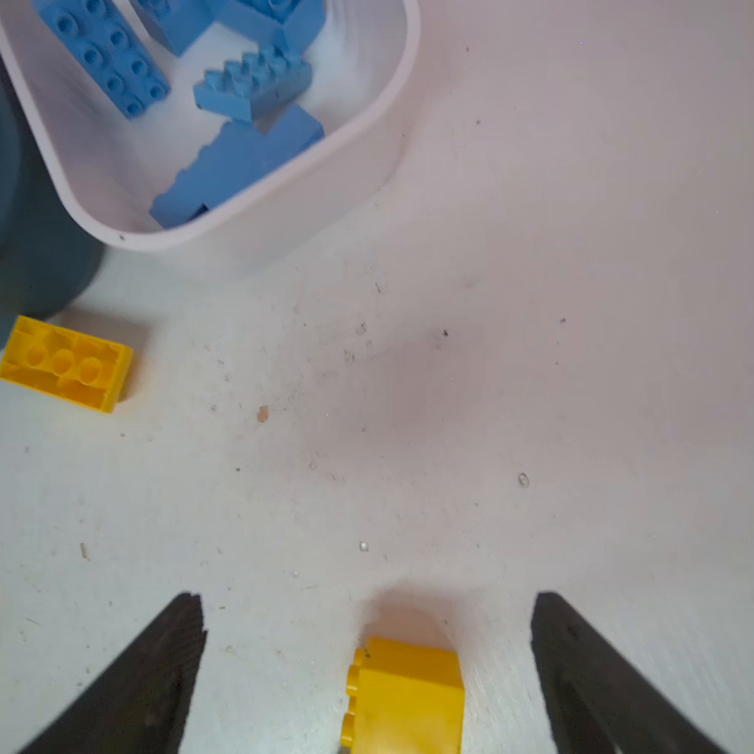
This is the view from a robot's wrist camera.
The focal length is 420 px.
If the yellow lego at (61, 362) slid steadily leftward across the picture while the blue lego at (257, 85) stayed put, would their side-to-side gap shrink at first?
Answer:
no
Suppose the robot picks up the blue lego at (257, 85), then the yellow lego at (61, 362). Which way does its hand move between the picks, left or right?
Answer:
left
